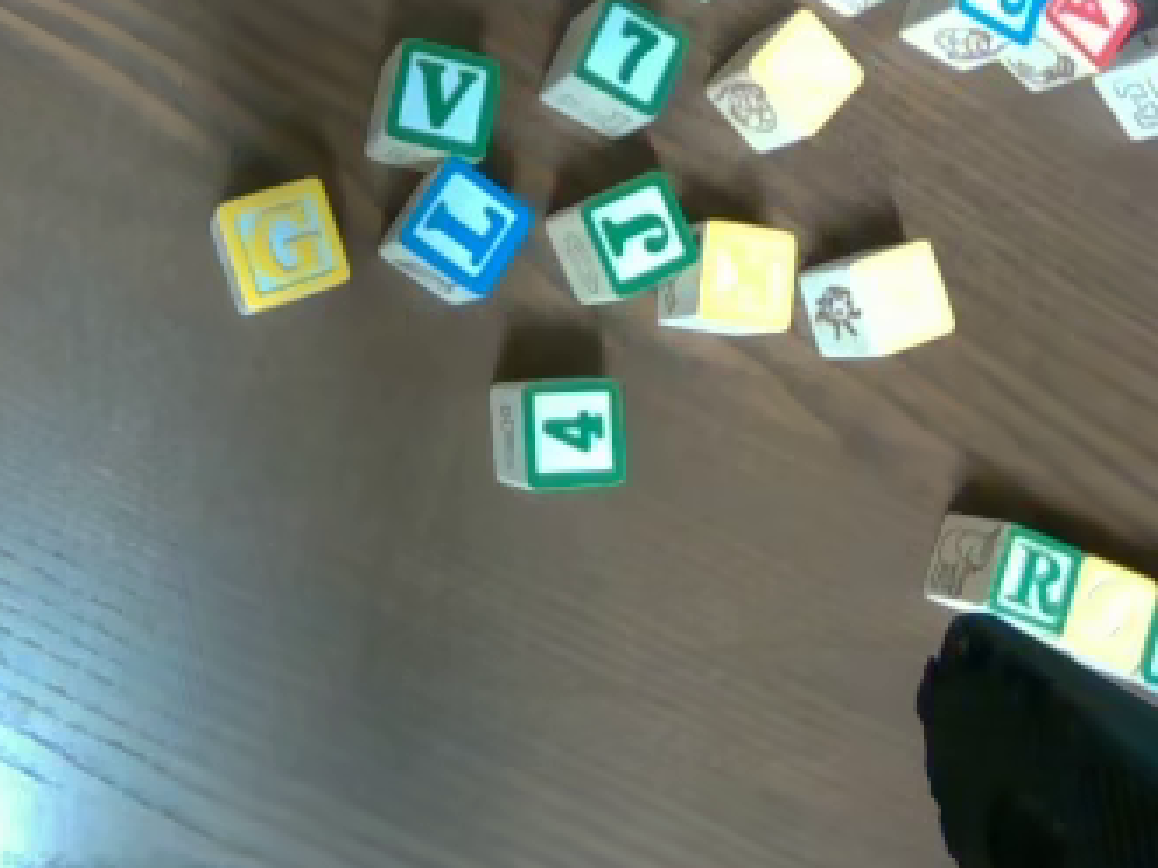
gripper opening for the blue-lettered cube at x=453, y=243 - 3.2 centimetres
the yellow cube at x=788, y=82 observed depth - 34.9 centimetres
the blue-lettered cube at x=453, y=243 camera distance - 32.0 centimetres
required jaw opening for the yellow cube at x=788, y=82 - 4.0 centimetres
spatial distance the blue-lettered cube at x=453, y=243 to the yellow cube at x=788, y=82 - 11.9 centimetres
